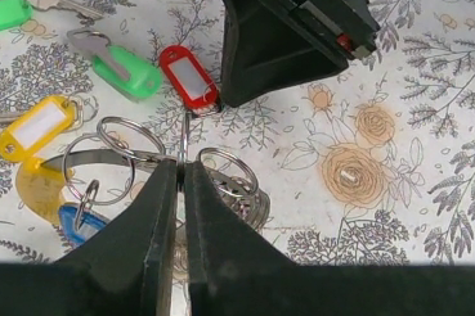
Question: From the camera's view, the yellow tag at <49, 117> is not on which side of the red-tagged key at <197, 91>: right or left?
Answer: right

Question: Cropping away the half of the image with the yellow tag at <49, 117>, which half would be kept, left or right?
Answer: right

